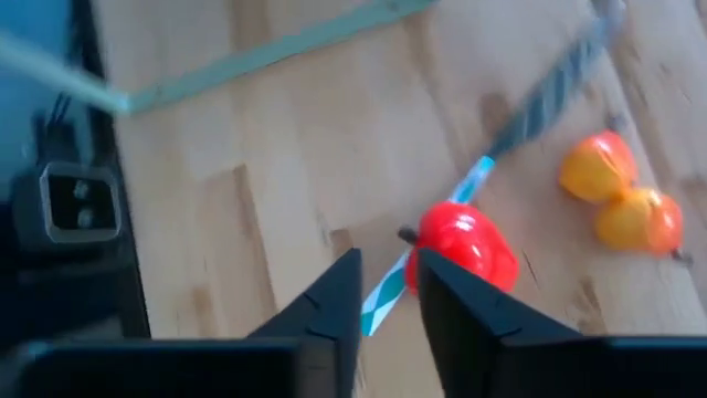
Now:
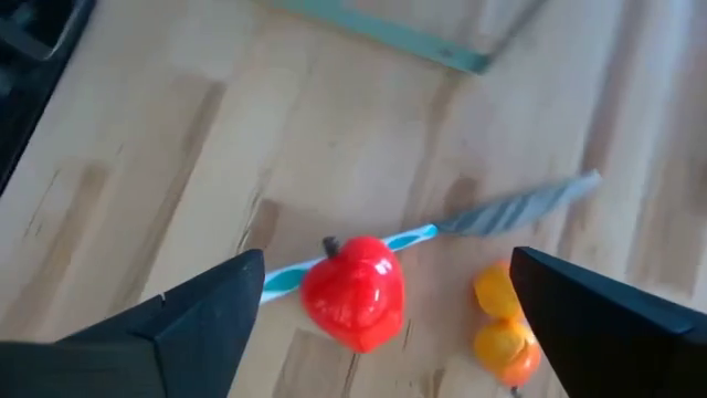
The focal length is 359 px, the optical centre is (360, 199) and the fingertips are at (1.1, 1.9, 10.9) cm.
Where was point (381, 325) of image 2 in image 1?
[498, 274]
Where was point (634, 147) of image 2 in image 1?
out of view
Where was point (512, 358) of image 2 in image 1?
[648, 227]
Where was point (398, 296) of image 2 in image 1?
[497, 240]
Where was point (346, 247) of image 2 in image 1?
[421, 227]
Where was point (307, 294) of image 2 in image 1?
[417, 286]
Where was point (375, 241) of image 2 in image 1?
[443, 206]
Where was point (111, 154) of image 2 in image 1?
[201, 272]
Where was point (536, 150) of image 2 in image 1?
[537, 26]
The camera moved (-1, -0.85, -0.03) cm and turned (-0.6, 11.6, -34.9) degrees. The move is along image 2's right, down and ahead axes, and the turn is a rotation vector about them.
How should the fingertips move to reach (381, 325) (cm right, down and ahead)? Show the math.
Match in image 1: (498, 274)
Lens distortion: small
Without the rotation = (498, 274) rotated by (0.6, -11.6, 34.9) degrees = (361, 309)
Disparity in x = 361 - 381 = -20 px
Pixels from centre = 361 - 360 = 1 px
Depth = (focal length * move right - pixels from centre * move ahead) / disparity = (359 * (-1) - 1 * (-0.03)) / (-20) = (-359 - (-0.03)) / (-20) = -358.97 / (-20) = 17.9 cm
Right of the camera = (x - centre x) * depth / focal length = (381 - 360) * 17.9 / 359 = 1.0 cm
Down from the camera = (y - centre y) * depth / focal length = (325 - 199) * 17.9 / 359 = 6.3 cm
Offset = (right, down, depth) - fingertips = (1.0, 6.3, 17.9) - (1.1, 1.9, 10.9) = (-0.1, 4.4, 7.0) cm
Between the fingers? no
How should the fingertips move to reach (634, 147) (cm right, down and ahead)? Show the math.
Match in image 1: out of view, so can't triangulate
Estimated depth ~ 22.5 cm
Right of the camera ~ 17.5 cm
Down from the camera ~ -3.3 cm
Offset = (right, down, depth) - fingertips = (17.5, -3.3, 22.5) - (1.1, 1.9, 10.9) = (16.4, -5.2, 11.6) cm
Between the fingers? no
